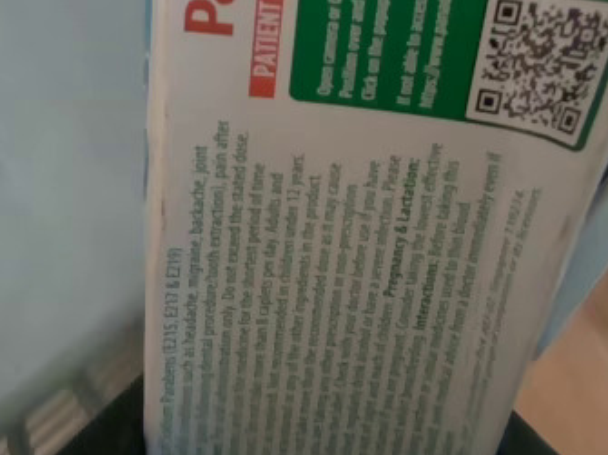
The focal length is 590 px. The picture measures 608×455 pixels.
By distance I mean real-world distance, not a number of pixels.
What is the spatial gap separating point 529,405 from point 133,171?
36.8cm

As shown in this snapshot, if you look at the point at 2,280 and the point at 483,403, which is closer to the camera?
the point at 483,403

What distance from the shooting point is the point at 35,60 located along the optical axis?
0.329 meters

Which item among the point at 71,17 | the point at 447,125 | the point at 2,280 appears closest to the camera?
the point at 447,125

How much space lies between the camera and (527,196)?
0.063 metres

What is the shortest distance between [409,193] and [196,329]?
0.029 meters

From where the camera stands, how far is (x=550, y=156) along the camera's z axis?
0.201ft

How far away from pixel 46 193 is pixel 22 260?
0.038 meters

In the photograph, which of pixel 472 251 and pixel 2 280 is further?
pixel 2 280

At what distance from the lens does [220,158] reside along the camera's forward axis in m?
0.062

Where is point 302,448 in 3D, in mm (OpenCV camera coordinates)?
(0, 28, 75)

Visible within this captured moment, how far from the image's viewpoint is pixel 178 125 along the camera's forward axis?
0.202 feet

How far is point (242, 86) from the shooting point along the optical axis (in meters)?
0.060

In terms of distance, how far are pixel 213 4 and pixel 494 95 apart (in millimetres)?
30

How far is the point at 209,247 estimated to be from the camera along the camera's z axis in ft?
0.216

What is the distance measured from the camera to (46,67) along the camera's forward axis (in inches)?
13.02

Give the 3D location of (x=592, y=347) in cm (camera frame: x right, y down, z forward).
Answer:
(25.8, 10.7, 52.9)

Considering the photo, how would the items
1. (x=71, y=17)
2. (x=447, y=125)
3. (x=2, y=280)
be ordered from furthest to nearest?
1. (x=71, y=17)
2. (x=2, y=280)
3. (x=447, y=125)

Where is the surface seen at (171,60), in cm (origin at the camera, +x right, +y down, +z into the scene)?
(-1.3, -1.7, 5.9)

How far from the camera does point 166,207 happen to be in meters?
0.065

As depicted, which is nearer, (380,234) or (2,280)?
(380,234)

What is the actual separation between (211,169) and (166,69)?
0.011 metres

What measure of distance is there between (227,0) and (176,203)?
22 mm
